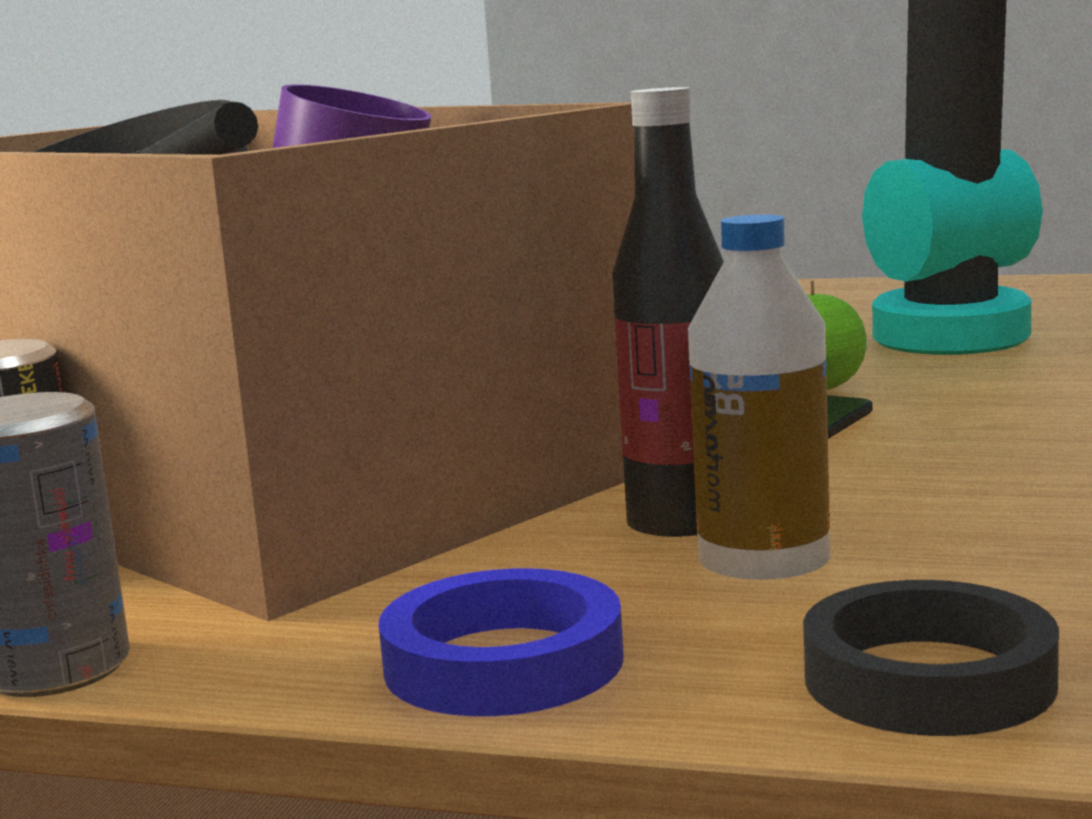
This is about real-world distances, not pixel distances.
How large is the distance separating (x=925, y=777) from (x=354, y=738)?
219 mm

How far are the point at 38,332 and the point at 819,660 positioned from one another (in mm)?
468

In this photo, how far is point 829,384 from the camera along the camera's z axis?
105.8cm

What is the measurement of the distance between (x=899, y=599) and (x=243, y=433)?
30.4 cm

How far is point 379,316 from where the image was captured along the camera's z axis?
74.5cm

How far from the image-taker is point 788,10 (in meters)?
5.041

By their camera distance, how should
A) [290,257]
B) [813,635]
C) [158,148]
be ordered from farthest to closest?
[158,148], [290,257], [813,635]

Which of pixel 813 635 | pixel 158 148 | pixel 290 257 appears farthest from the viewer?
pixel 158 148

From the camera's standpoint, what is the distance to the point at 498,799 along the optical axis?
0.580 m

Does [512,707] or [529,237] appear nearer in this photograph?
[512,707]

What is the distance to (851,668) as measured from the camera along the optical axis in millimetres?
572

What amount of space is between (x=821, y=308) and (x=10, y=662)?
0.610 metres

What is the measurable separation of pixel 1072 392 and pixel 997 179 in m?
0.209

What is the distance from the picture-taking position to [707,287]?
76.8 centimetres

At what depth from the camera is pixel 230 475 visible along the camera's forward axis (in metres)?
0.713

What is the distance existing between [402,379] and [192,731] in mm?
219

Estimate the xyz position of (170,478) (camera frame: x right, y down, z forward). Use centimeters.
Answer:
(-18.8, 3.4, 75.3)

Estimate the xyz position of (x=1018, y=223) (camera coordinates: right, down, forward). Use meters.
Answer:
(0.364, -0.143, 1.158)

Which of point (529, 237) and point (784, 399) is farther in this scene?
point (529, 237)

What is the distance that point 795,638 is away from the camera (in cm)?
65.7

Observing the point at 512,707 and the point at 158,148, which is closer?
the point at 512,707

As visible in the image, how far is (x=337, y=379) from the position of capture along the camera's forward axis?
731 millimetres

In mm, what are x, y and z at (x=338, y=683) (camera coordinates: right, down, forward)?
(-89, 118, 644)
